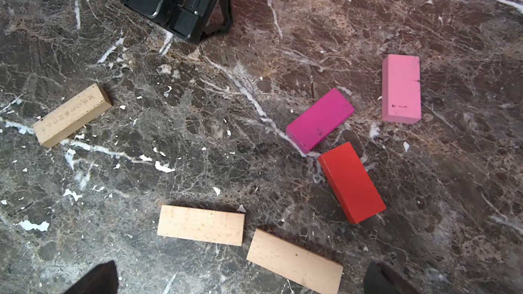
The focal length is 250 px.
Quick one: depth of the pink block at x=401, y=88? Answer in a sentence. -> In camera coordinates, the pink block at x=401, y=88 has a depth of 23.9 centimetres.
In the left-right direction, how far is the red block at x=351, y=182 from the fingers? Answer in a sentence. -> The off-center distance of the red block at x=351, y=182 from the gripper centerline is 9.7 centimetres right.
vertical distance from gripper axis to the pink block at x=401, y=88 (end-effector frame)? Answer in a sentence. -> To bring the jaws onto the pink block at x=401, y=88 vertically in the wrist view, the gripper should travel 1.5 centimetres up.
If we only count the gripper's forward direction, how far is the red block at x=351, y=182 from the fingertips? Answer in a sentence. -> Ignoring sideways offset, the red block at x=351, y=182 is ahead of the fingertips along the approach axis by 11.7 centimetres.
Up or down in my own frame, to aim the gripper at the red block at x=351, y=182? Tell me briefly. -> You'd move down.
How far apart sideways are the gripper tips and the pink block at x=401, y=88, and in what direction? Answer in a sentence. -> The sideways correction needed to align the end effector with the pink block at x=401, y=88 is 15.2 centimetres right.
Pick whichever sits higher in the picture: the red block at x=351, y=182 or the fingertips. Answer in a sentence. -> The red block at x=351, y=182 is higher in the picture.
